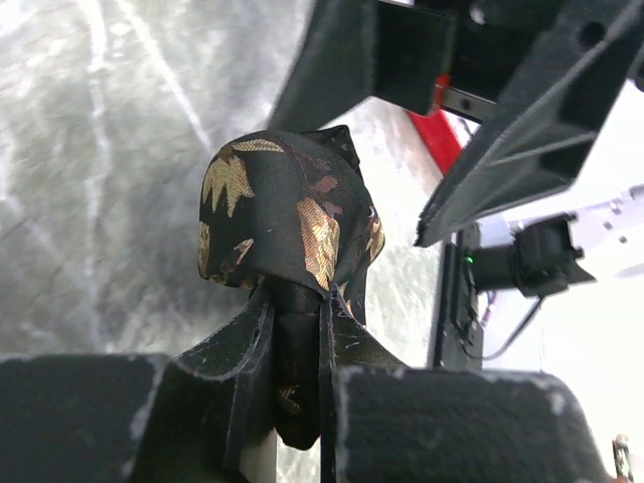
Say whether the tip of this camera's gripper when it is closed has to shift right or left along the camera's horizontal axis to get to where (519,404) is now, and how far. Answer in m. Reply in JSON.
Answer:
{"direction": "right", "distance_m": 0.022}

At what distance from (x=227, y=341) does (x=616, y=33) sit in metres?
0.146

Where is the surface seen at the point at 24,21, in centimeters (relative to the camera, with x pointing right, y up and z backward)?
(-12.8, 9.6, -16.9)

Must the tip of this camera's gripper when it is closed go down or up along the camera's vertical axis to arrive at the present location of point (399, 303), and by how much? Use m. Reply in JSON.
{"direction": "down", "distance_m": 0.042}

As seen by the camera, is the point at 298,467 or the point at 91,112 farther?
the point at 298,467

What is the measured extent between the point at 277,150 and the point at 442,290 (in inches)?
16.33

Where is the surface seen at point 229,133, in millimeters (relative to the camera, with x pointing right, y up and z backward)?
(-58, 71, -253)

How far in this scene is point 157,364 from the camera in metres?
0.038

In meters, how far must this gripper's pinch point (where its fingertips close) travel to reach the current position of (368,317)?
0.207

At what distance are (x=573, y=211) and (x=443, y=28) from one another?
14.82 inches

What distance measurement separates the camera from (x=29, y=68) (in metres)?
0.167

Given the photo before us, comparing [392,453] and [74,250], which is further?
[74,250]

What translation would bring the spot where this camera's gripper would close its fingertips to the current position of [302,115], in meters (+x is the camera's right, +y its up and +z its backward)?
(-0.003, 0.081, -0.045)

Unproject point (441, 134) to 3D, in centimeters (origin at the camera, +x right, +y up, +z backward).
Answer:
(15.5, 14.1, -50.4)

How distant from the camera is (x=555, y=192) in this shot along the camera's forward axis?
6.29 inches

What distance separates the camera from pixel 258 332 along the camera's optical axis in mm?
94

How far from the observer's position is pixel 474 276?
1.743ft

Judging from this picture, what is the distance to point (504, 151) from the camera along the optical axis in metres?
0.137

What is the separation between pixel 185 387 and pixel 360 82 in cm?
20.1

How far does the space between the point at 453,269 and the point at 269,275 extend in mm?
453

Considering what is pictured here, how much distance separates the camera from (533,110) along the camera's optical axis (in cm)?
12.7

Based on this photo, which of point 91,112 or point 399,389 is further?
point 91,112

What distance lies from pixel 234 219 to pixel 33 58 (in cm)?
13.7

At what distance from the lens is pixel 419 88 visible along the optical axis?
20.2cm

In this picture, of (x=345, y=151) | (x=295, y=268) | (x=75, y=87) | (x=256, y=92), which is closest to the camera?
(x=295, y=268)

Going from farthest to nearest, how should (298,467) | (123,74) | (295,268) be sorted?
(298,467)
(123,74)
(295,268)

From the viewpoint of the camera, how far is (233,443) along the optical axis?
2.37 inches
